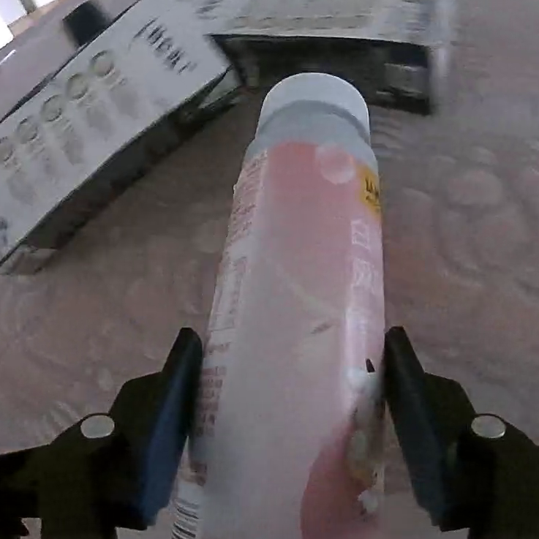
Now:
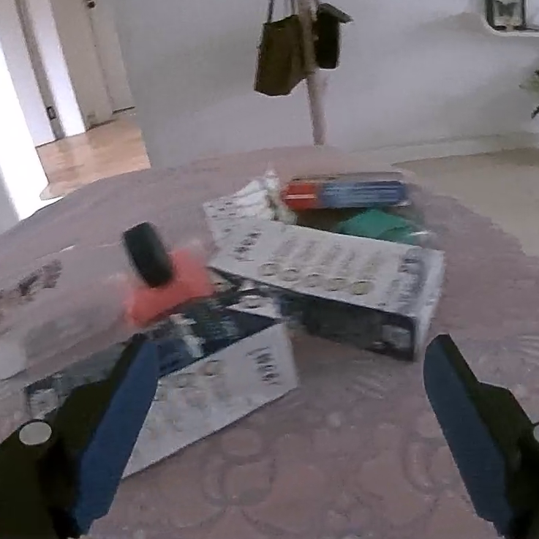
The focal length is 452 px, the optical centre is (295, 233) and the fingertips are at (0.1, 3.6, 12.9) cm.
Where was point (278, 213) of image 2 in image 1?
out of view
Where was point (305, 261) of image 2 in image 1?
[283, 8]
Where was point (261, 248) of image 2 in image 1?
[229, 4]
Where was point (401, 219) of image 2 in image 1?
out of view
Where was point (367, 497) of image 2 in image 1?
[395, 293]
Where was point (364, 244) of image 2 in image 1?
out of view
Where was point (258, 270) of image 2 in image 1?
[227, 24]
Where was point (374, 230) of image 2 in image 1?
out of view
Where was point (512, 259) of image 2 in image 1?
[536, 14]
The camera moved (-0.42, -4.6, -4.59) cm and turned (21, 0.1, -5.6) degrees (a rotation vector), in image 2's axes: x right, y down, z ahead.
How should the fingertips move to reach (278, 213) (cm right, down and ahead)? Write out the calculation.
Same point in image 1: out of view, so can't triangulate
Estimated depth ≈ 33.4 cm
Right of the camera = (x - centre x) · depth / focal length = (278 - 295) · 33.4 / 452 = -1.3 cm
Down from the camera = (y - centre y) · depth / focal length = (213 - 233) · 33.4 / 452 = -1.5 cm
Offset = (right, down, depth) - fingertips = (-1.3, -1.5, 33.4) - (0.1, 3.6, 12.9) = (-1.4, -5.1, 20.5) cm
Would the fingertips close on that exact spot? no
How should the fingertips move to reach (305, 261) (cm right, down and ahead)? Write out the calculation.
Same point in image 1: (283, 8)
Lens distortion: too large to triangulate
Estimated depth ≈ 26.1 cm
Right of the camera = (x - centre x) · depth / focal length = (305 - 295) · 26.1 / 452 = 0.6 cm
Down from the camera = (y - centre y) · depth / focal length = (261 - 233) · 26.1 / 452 = 1.6 cm
Offset = (right, down, depth) - fingertips = (0.6, 1.6, 26.1) - (0.1, 3.6, 12.9) = (0.5, -2.0, 13.2) cm
Would the fingertips close on that exact spot? no
